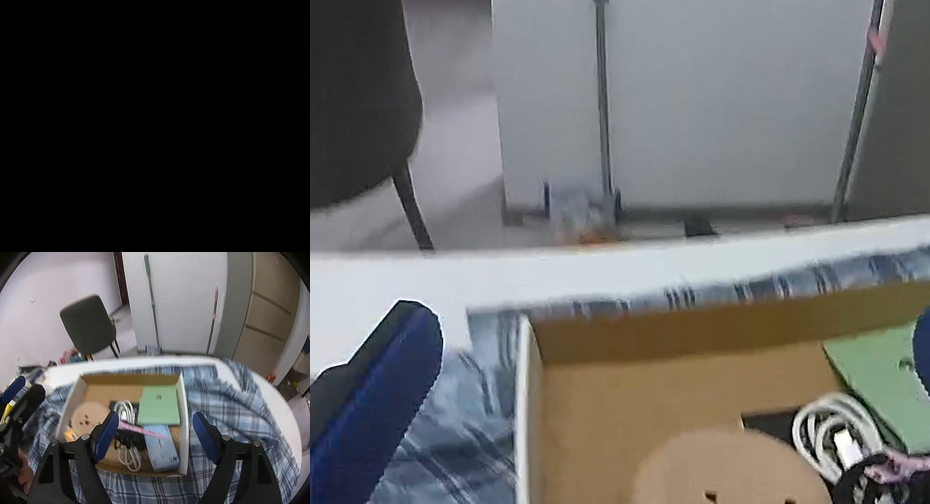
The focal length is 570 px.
[request] Which one's further back, the open cardboard box @ (727, 328) or pixel (479, 32)?
[reply] pixel (479, 32)
[request] In terms of depth, which comes first from the camera: pixel (900, 502) or pixel (848, 311)?
[reply] pixel (900, 502)
[request] What distance separates pixel (764, 425) from the camera? (Unit: meters)
[reply] approx. 0.246 m
